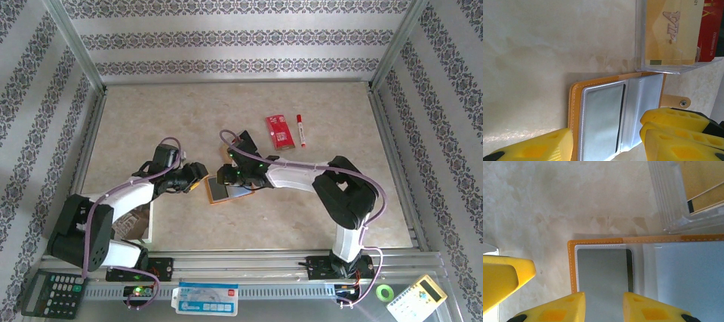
Centering the claw on the gold credit card near column 670, row 26 means moving it 64 mm right and 50 mm up.
The camera sees the gold credit card near column 670, row 26 at a depth of 162 mm.
